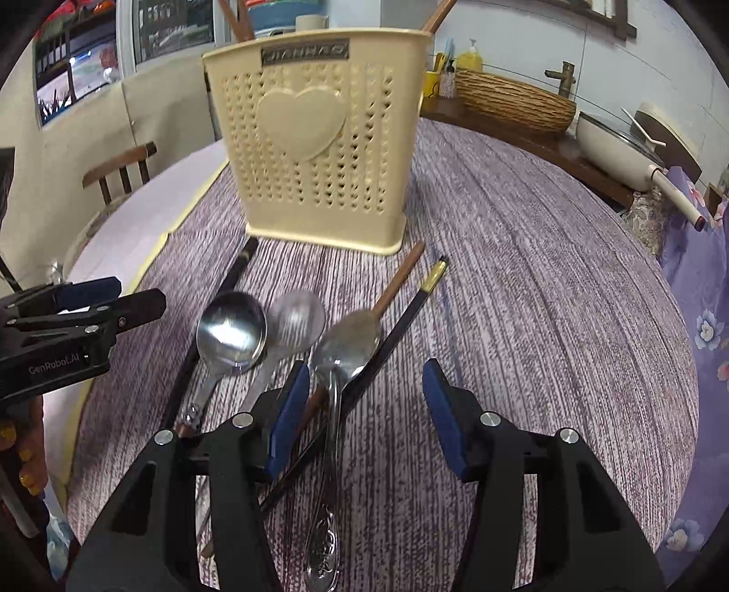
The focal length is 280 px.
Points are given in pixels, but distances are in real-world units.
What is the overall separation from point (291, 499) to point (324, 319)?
0.10 m

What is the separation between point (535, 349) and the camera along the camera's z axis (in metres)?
0.15

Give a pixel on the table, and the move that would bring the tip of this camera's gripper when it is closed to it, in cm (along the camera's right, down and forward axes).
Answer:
[546,273], offset (15.3, -5.5, 7.2)

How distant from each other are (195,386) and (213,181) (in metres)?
0.27

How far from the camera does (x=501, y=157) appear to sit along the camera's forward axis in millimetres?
382

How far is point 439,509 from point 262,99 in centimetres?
23.8

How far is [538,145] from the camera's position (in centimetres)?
50.6

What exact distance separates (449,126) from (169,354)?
59.2 cm

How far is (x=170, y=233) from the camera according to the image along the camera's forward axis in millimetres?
226

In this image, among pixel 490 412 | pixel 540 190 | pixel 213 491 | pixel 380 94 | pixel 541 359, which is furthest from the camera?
pixel 540 190

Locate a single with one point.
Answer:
(437, 16)

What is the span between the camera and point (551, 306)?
0.583 ft

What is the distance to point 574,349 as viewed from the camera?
15.2 centimetres

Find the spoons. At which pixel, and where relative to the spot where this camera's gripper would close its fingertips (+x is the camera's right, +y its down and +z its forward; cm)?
[237, 332], offset (-6.8, -1.7, 0.8)

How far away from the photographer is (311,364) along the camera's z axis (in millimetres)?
145

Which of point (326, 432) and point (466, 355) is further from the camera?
point (466, 355)

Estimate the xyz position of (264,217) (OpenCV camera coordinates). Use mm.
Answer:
(-80, -61, 207)

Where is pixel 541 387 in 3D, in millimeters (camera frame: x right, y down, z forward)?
(105, 55, 136)

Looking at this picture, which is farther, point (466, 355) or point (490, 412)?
point (466, 355)

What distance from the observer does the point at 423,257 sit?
0.21 meters
